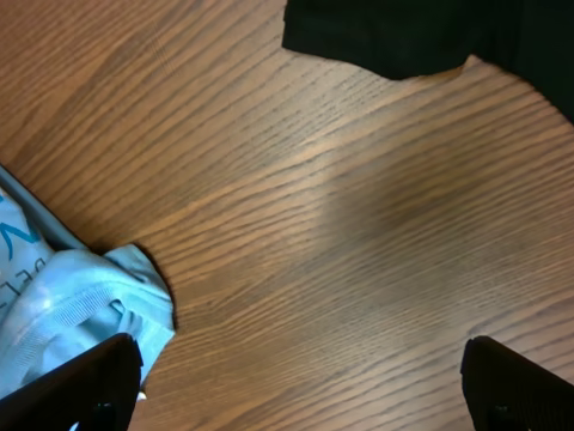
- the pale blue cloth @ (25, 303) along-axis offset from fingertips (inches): 6.5
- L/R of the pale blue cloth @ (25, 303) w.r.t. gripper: left
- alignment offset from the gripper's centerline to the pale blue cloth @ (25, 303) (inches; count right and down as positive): (-8.3, 4.5)
